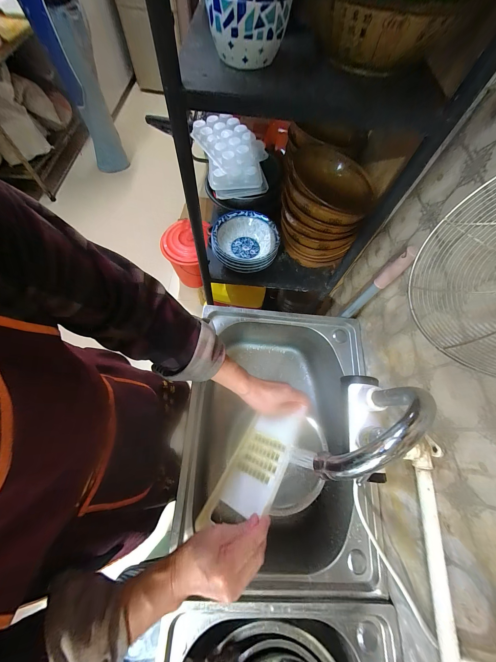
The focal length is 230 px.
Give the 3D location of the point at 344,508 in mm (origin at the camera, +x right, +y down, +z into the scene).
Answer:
(214, 392, 528)

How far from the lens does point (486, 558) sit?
0.937 ft

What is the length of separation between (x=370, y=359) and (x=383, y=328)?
8.9 cm

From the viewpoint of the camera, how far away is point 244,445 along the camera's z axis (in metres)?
0.461

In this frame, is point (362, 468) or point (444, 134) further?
point (444, 134)

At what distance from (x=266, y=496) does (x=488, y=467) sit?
29.0 centimetres

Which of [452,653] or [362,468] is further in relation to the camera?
[452,653]

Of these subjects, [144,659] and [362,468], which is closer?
[362,468]

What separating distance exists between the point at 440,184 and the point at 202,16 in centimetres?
41.2

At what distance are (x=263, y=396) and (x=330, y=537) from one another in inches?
14.08

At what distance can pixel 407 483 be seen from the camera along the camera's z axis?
0.405m

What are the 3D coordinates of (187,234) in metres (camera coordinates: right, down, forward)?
(-0.362, -0.575, 1.355)

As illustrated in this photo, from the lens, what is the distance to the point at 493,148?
29.7 centimetres

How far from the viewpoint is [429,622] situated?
35.2cm

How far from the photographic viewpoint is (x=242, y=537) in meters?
0.316

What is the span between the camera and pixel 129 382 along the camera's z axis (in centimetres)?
46.2

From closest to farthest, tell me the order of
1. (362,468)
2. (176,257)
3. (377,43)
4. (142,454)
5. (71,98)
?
1. (362,468)
2. (377,43)
3. (142,454)
4. (176,257)
5. (71,98)

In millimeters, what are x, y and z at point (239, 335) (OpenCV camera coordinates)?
(-26, 12, 689)

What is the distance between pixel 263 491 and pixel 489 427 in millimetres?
315

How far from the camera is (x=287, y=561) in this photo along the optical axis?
0.481m

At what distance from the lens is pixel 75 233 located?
24.0cm

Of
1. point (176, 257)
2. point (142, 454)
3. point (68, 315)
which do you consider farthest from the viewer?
point (176, 257)

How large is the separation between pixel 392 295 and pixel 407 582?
0.497 m
